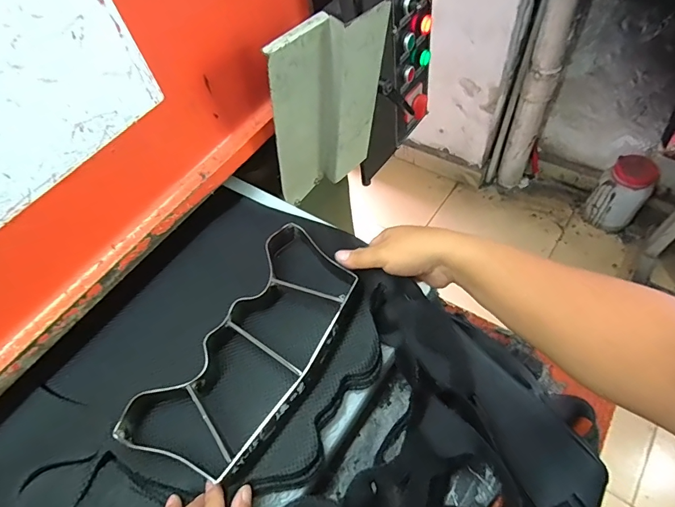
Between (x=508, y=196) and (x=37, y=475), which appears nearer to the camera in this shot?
(x=37, y=475)

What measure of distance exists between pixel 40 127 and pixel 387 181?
183.6 cm

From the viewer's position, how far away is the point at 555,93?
150.4 centimetres

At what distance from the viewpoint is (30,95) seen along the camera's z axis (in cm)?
34.6

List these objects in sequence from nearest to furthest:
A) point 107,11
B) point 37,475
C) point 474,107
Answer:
1. point 107,11
2. point 37,475
3. point 474,107

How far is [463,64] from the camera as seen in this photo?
1.478 metres

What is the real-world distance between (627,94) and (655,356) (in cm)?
151.3

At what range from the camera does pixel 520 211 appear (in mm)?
1805

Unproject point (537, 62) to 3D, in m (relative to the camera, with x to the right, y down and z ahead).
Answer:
(0.672, -0.642, 1.376)

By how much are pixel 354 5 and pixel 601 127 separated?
143.3 centimetres

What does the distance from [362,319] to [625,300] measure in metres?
0.240

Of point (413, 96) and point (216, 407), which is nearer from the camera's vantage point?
point (216, 407)

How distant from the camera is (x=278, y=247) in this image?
0.506 m

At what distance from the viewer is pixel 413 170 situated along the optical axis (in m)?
2.063

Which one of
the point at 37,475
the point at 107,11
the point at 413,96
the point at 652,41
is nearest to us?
the point at 107,11

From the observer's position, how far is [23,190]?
1.229ft

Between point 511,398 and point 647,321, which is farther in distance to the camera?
point 511,398

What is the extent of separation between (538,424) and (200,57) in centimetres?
52.0

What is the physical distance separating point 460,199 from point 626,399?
1.696 metres

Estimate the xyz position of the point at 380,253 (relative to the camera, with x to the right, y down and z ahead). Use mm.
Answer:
(45, 0, 424)

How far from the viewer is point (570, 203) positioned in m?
1.779

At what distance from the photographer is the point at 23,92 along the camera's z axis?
34.1 cm

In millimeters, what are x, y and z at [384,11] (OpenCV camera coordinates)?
(58, -297, 504)
